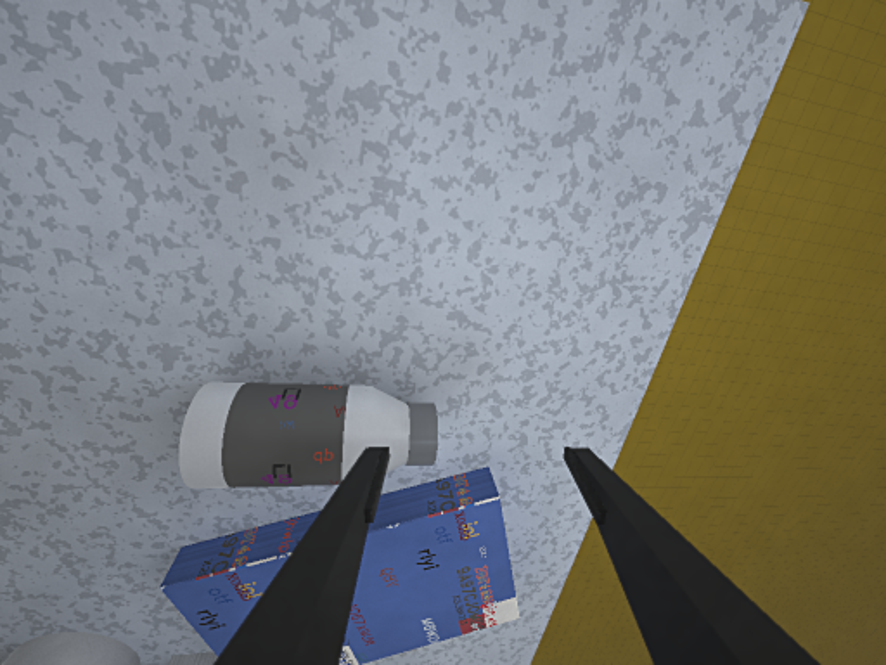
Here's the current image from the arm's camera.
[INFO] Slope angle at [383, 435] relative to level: 43 degrees
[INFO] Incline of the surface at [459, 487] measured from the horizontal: 90 degrees
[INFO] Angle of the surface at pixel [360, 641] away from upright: 90 degrees
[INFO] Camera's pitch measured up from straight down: 25 degrees
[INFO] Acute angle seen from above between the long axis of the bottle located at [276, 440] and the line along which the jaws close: 8 degrees
